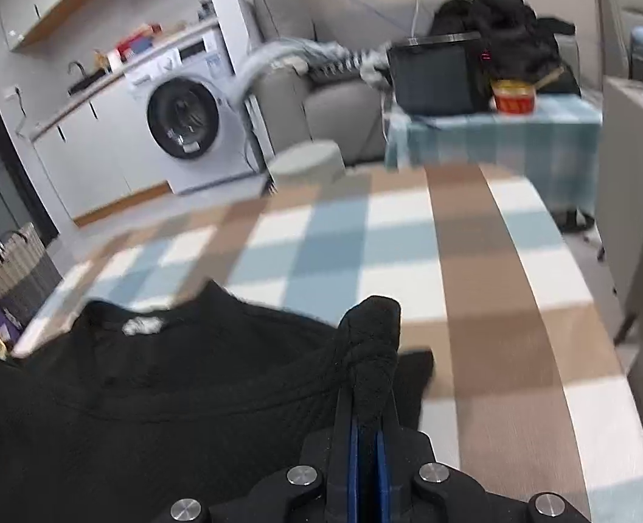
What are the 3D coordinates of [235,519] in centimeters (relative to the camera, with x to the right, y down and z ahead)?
(-2.0, 5.3, 6.4)

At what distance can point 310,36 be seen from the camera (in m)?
2.062

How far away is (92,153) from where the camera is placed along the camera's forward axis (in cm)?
246.0

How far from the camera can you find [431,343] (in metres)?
0.244

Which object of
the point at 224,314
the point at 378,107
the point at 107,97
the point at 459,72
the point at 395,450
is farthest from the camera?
the point at 107,97

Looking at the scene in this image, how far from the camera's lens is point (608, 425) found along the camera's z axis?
0.152 metres

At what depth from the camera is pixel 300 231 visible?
0.420 meters

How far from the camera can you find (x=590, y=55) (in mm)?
1850

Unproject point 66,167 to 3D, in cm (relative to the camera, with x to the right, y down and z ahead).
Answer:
(-216.5, -86.1, 256.4)

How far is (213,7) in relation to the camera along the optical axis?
1778 millimetres

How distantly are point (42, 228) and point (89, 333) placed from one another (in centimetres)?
316.6

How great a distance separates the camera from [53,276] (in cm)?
156.0

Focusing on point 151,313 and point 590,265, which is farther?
point 590,265

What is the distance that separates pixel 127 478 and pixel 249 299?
7.61 inches

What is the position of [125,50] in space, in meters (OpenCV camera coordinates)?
(-1.381, -1.499, 2.047)

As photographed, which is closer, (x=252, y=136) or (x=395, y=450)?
(x=395, y=450)

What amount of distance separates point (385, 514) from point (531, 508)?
31mm

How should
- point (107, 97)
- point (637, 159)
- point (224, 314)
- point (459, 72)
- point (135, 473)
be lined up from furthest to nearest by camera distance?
point (107, 97) > point (459, 72) > point (637, 159) > point (224, 314) > point (135, 473)

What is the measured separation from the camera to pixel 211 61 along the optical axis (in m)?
1.894

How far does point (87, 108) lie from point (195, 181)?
1112mm

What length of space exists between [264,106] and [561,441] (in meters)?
1.899

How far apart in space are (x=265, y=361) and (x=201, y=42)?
7.112 feet

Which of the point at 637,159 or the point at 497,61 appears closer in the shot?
the point at 637,159
